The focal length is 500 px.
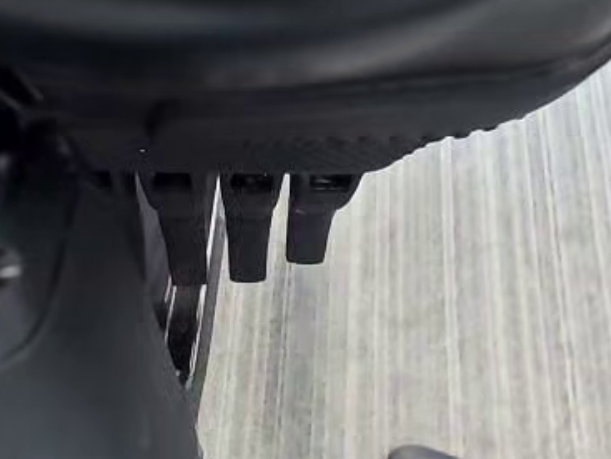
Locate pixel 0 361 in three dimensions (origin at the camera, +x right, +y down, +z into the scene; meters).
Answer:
(-0.035, 0.015, 0.053)

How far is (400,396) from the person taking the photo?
0.58 m

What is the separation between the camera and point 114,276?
0.07 metres

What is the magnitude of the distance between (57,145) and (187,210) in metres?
0.06

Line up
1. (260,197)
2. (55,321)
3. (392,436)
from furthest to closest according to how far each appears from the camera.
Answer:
(392,436), (260,197), (55,321)

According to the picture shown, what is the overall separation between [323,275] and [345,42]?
1.928 ft

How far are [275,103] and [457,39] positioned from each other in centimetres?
2.2

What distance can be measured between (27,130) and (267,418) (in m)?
0.58

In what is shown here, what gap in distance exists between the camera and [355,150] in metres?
0.07

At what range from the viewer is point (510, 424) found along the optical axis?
0.55m

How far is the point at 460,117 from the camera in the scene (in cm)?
6.9

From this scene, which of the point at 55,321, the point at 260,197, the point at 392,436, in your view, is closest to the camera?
the point at 55,321

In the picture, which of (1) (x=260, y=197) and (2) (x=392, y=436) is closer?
(1) (x=260, y=197)

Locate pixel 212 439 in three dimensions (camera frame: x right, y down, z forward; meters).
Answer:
(-0.114, 0.255, 0.592)

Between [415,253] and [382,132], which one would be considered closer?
[382,132]

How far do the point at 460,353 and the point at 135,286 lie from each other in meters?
0.56

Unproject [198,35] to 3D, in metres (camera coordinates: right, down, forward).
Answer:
(-0.012, -0.021, 0.054)

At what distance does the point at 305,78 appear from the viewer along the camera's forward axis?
6.0 centimetres

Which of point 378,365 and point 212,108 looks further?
point 378,365

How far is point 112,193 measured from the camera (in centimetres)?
7.4

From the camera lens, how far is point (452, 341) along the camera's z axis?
0.59 metres

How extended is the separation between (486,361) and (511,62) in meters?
0.56

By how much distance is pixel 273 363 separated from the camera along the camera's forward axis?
2.004 feet
